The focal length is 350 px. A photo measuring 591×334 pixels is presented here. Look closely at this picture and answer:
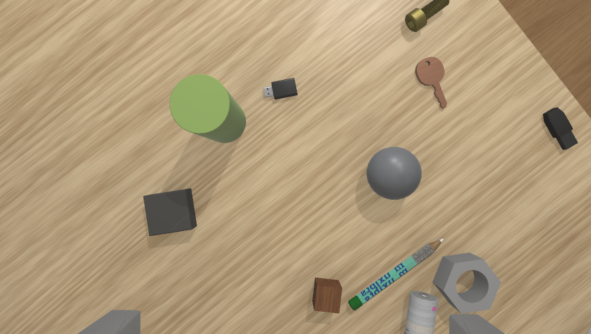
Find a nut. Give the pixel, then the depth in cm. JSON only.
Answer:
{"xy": [479, 288], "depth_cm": 27.6}

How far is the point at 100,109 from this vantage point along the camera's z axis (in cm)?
27.9

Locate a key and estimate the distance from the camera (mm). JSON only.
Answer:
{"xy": [432, 76], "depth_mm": 281}

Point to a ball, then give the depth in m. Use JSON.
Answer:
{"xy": [394, 173], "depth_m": 0.245}

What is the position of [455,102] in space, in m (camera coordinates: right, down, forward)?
(0.130, -0.052, 0.285)

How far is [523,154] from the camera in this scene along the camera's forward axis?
0.287 meters

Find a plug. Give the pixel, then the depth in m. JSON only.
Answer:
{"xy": [281, 89], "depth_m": 0.276}

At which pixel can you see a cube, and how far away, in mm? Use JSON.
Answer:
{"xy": [327, 295], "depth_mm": 264}

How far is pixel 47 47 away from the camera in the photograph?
0.278 metres

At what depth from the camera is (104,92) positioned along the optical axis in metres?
0.279

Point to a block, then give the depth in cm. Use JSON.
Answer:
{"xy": [170, 211], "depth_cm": 26.3}

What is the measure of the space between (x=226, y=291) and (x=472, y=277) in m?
0.200

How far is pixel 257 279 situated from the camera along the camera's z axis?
0.925 feet

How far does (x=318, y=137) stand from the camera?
0.283m

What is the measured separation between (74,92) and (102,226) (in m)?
0.108

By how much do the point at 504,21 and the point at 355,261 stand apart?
22.9 centimetres

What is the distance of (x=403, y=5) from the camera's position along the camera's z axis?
284mm

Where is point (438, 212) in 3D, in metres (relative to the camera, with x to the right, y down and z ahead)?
(0.116, 0.037, 0.285)

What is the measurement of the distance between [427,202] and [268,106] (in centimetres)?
15.0

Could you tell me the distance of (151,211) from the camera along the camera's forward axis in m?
0.263
